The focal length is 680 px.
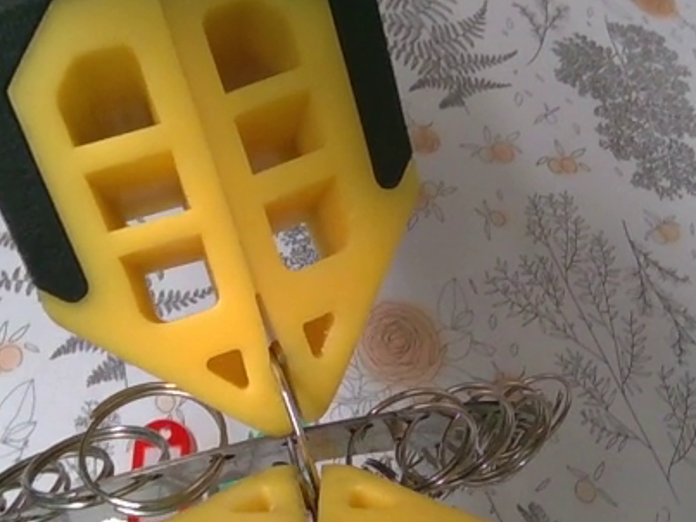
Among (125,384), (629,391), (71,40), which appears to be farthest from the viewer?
(629,391)

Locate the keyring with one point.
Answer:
(477, 434)

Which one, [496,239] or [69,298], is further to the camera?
[496,239]

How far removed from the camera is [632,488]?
11.66 inches

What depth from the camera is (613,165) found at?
37.8 centimetres

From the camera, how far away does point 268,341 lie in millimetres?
92

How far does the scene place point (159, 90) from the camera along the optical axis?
0.08 m

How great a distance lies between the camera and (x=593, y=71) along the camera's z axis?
41.0 cm

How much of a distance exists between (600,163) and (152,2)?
0.34 m

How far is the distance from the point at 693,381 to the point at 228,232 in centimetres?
30.4

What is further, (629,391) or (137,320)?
(629,391)

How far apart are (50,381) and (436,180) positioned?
0.21 metres

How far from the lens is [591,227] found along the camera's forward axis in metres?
0.36

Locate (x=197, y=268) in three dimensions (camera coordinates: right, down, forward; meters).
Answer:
(-0.068, 0.003, 0.302)

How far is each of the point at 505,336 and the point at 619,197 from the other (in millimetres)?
112

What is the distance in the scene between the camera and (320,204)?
0.10 m

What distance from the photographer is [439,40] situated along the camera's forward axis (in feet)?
1.31

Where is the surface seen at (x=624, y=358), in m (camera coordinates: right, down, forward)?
(0.128, 0.045, 0.324)
